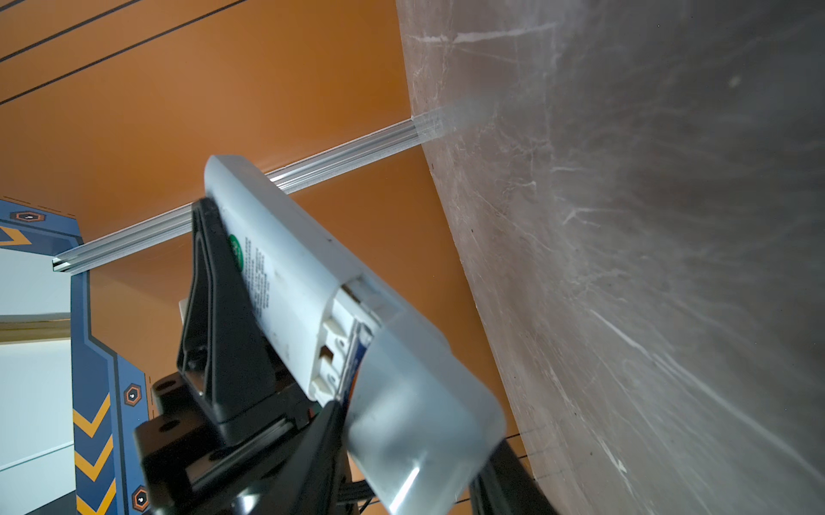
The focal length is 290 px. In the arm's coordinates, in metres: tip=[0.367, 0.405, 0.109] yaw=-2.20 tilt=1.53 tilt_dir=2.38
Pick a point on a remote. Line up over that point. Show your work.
Remote: pixel (286, 276)
Where the gripper would land: (399, 414)
Error right in the picture ≈ -0.051 m
Error up in the picture ≈ -0.012 m (measured in the arm's xy plane; from this camera angle, the point appears above the landing spot)
Picture right, in the arm's axes = (cos(yaw), sin(yaw)) = (cos(-2.20), sin(-2.20)) = (-0.589, -0.808)
Picture up, in the arm's axes = (-sin(yaw), cos(yaw)) = (0.808, -0.589)
Move = error right × picture right + error up × picture up = -0.051 × (-0.589, -0.808) + (-0.012) × (0.808, -0.589) = (0.020, 0.048) m
Goal = tip + move = (0.367, 0.405) + (0.020, 0.048) = (0.387, 0.453) m
Distance to move = √(0.020² + 0.048²) = 0.052 m
Already lined up (within 0.02 m)? 0.052 ≥ 0.02, so no
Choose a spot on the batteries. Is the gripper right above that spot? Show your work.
Batteries: pixel (361, 346)
Where the gripper would land: (399, 414)
Error right in the picture ≈ -0.031 m
Error up in the picture ≈ 0.005 m
Picture right, in the arm's axes = (cos(yaw), sin(yaw)) = (cos(-2.20), sin(-2.20)) = (-0.589, -0.808)
Picture up, in the arm's axes = (-sin(yaw), cos(yaw)) = (0.808, -0.589)
Move = error right × picture right + error up × picture up = -0.031 × (-0.589, -0.808) + 0.005 × (0.808, -0.589) = (0.022, 0.022) m
Goal = tip + move = (0.367, 0.405) + (0.022, 0.022) = (0.389, 0.427) m
Distance to move = √(0.022² + 0.022²) = 0.031 m
Lined up (within 0.02 m)? 0.031 ≥ 0.02, so no
